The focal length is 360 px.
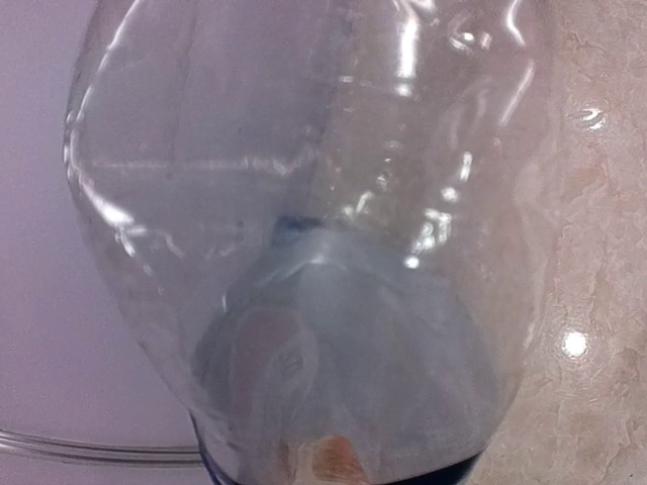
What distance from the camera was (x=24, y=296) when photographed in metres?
0.424

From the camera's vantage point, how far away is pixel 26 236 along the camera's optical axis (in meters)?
0.423

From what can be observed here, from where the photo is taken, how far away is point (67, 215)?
1.520 feet

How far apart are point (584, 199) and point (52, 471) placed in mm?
838

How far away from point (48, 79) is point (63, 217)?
0.763ft

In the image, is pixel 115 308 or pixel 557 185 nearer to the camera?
pixel 557 185

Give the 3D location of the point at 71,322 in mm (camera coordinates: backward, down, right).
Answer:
(-473, 130, -415)

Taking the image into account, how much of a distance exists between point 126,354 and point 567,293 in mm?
640

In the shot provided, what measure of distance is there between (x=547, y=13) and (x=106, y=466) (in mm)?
988

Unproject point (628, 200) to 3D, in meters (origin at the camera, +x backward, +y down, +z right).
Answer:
(-0.242, -0.039, 0.278)

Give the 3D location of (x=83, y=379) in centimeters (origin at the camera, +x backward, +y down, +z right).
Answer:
(-48.4, 23.4, -41.4)

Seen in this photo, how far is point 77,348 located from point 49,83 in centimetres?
44.0

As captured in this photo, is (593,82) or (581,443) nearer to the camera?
(581,443)

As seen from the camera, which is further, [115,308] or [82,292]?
[115,308]

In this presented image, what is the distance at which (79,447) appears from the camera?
18.23 inches

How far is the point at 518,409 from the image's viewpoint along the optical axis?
0.939ft

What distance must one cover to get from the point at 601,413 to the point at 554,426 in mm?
47

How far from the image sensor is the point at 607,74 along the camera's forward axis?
0.873 ft

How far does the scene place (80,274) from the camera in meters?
0.481

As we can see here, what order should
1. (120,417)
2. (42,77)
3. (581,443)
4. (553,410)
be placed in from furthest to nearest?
(120,417) → (42,77) → (553,410) → (581,443)

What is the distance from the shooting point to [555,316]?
0.283 m

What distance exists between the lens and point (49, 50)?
403 mm

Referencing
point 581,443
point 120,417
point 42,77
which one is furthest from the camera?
point 120,417
